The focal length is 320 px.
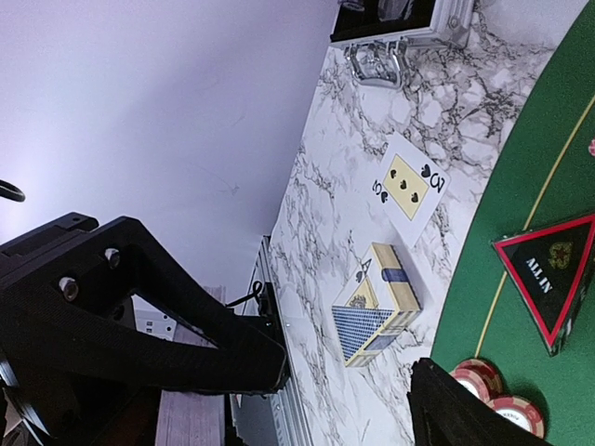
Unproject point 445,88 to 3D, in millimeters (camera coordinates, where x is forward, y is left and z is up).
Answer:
(202, -114, 97)

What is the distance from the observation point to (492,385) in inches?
5.11

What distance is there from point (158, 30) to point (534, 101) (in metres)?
0.494

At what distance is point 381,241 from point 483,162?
11.9 cm

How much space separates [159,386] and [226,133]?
506mm

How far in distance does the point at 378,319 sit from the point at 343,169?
18.8 centimetres

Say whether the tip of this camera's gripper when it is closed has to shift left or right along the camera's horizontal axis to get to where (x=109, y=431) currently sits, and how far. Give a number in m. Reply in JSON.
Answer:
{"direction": "left", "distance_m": 0.043}

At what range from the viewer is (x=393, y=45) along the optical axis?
225 millimetres

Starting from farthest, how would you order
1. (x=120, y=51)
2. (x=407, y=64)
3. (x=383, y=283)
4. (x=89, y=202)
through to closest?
(x=89, y=202)
(x=120, y=51)
(x=407, y=64)
(x=383, y=283)

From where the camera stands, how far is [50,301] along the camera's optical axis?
0.207 feet

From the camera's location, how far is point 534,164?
0.130 meters

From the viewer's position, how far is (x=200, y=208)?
0.605 m

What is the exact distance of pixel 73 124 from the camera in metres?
0.456

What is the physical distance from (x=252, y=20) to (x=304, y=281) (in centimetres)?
40.0

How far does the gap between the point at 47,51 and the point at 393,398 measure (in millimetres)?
656

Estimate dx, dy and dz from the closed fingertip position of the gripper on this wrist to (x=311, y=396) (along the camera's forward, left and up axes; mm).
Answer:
(257, -26, -162)

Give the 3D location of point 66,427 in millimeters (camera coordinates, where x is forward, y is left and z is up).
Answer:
(84, 86, -79)

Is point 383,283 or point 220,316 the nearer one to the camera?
point 220,316

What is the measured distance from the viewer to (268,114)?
20.71 inches

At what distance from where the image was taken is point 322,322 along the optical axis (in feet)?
1.168

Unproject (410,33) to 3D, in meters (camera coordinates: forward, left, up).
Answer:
(0.194, -0.087, 0.136)

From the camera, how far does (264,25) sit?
43.8 cm

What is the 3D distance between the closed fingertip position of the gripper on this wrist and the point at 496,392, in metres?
0.117

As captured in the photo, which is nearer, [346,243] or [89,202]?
[346,243]

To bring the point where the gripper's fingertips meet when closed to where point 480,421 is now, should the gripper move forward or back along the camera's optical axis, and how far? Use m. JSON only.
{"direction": "back", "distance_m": 0.038}

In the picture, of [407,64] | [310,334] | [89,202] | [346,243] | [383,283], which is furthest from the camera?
[89,202]
